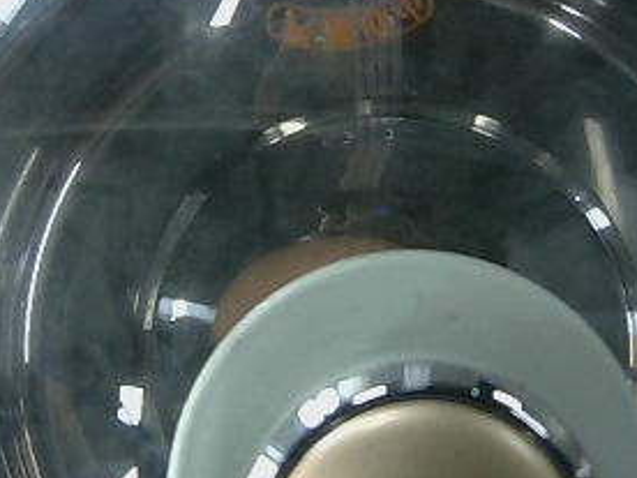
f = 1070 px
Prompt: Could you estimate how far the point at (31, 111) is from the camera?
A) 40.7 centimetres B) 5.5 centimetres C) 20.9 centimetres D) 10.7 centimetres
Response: C

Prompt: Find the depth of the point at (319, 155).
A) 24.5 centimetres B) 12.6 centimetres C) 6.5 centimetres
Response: A

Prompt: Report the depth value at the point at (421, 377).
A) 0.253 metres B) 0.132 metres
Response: B

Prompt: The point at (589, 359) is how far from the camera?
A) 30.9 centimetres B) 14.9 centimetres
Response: B

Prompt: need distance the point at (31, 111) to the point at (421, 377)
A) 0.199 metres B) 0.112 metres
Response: B

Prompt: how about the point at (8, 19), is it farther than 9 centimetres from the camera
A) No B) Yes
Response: B

